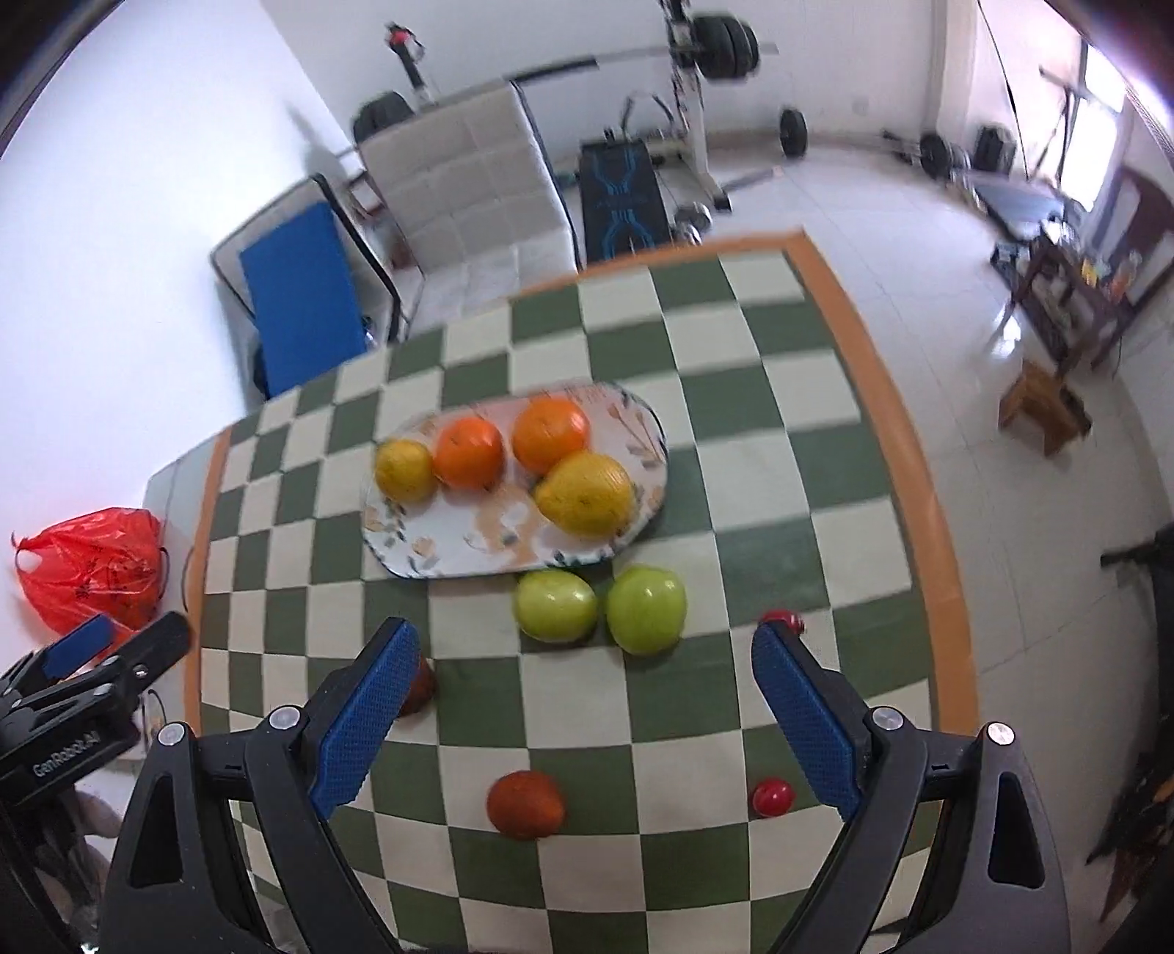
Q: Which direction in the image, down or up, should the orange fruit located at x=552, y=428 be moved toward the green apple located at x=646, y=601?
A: Down.
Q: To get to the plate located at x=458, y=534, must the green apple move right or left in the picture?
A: Left.
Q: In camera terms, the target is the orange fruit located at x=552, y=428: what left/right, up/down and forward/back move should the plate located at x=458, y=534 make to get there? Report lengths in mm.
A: 82 millimeters right / 83 millimeters up / 39 millimeters back.
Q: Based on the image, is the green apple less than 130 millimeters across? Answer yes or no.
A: Yes.
